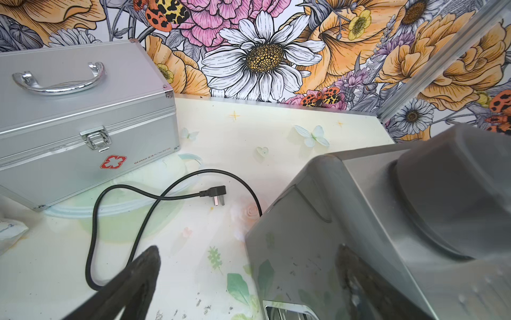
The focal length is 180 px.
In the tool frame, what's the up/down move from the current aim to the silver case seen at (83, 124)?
Up: 1.1 centimetres.
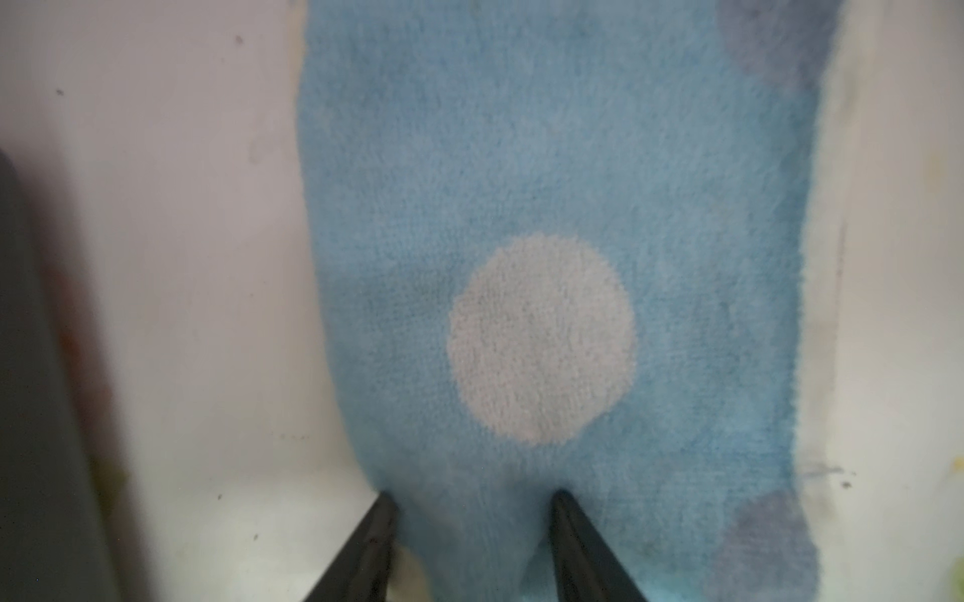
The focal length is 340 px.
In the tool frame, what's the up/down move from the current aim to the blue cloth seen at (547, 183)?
Up: 7.7 centimetres.
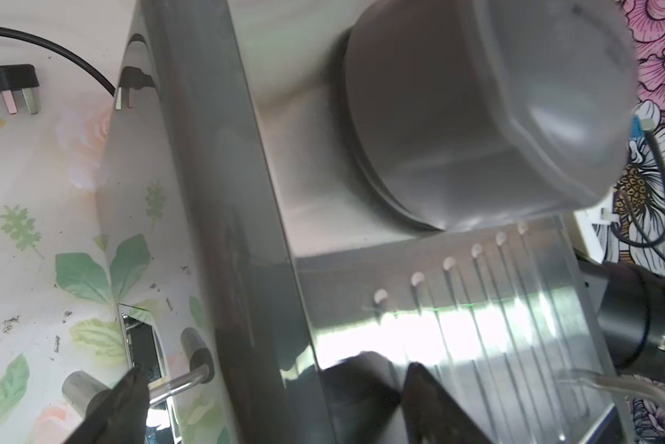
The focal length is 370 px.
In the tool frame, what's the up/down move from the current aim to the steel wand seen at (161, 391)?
Down: 3.4 centimetres.
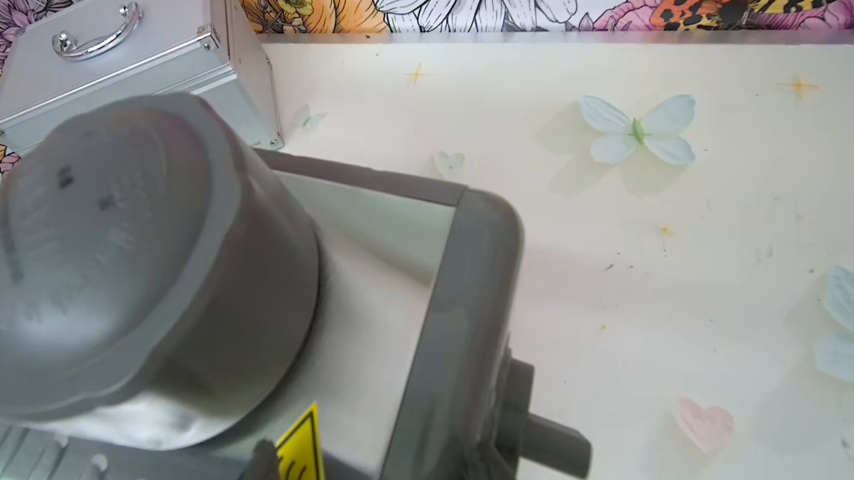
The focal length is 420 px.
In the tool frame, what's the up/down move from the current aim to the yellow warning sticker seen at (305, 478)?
Down: 0.3 centimetres.
